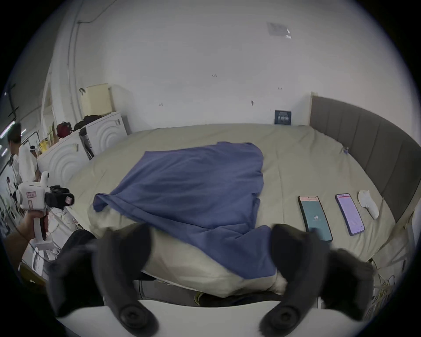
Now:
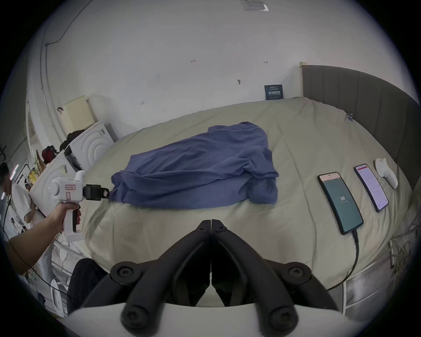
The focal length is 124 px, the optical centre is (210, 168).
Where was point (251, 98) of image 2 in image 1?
[261, 119]
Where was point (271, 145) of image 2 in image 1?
[265, 166]
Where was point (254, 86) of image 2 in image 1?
[265, 109]
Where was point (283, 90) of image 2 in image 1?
[291, 116]
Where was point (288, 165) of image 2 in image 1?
[274, 184]
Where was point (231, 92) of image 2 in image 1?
[244, 112]
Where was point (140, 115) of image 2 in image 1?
[157, 115]
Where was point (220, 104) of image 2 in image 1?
[231, 120]
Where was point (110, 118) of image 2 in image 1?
[128, 111]
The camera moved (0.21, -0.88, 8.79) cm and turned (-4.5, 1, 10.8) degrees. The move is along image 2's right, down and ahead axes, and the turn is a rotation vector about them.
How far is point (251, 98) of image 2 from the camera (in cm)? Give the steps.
In image 1: (261, 119)
Lens distortion: too large to triangulate
Depth by eye ≈ 96.5 cm
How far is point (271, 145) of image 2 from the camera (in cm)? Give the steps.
In image 1: (265, 166)
Lens distortion: too large to triangulate
Depth by eye ≈ 37.3 cm
